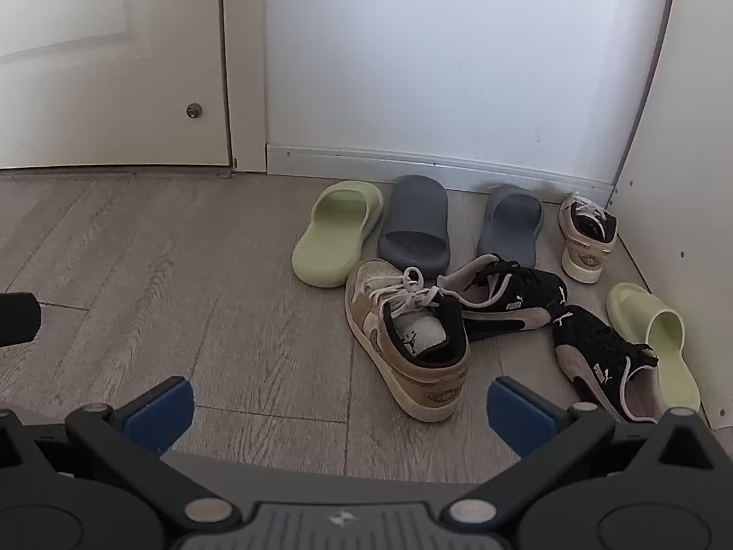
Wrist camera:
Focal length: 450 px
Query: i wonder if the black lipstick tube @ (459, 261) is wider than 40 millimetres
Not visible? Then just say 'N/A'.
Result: N/A
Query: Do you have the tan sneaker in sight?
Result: yes
